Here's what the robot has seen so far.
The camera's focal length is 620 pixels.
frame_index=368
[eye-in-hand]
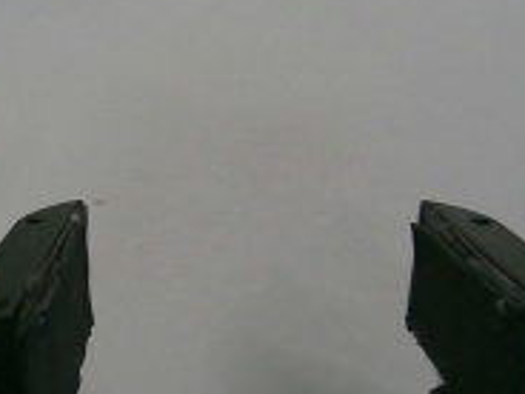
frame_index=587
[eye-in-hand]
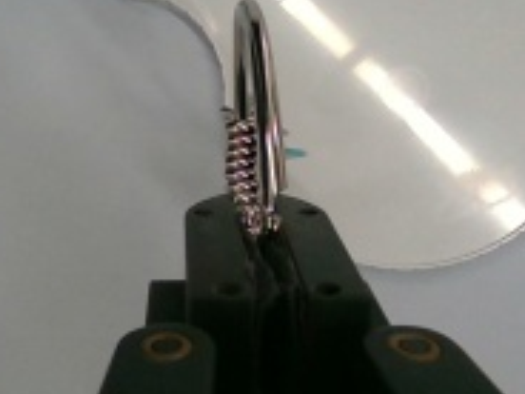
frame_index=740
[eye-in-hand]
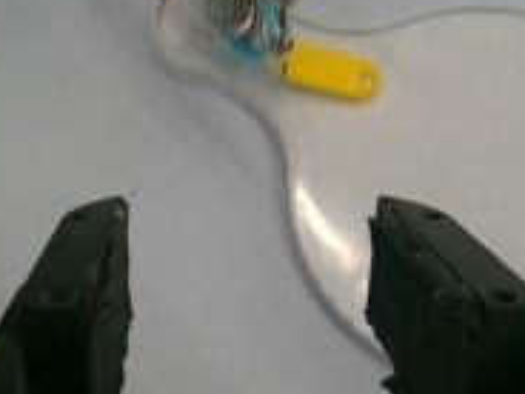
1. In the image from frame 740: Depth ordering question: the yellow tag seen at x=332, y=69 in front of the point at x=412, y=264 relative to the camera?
no
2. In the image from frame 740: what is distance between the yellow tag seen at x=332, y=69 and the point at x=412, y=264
0.208 m
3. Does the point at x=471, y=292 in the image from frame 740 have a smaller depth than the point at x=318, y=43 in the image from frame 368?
yes
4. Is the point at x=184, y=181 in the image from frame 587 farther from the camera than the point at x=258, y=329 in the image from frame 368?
yes
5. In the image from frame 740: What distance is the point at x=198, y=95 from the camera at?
0.296 m
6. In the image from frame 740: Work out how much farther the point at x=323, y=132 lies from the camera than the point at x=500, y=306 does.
0.203 m
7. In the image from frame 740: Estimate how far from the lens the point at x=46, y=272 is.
0.077 m
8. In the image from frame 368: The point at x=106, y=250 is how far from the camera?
0.151 m
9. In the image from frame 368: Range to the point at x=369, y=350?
0.141 m
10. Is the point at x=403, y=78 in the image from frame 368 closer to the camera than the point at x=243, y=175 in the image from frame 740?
yes
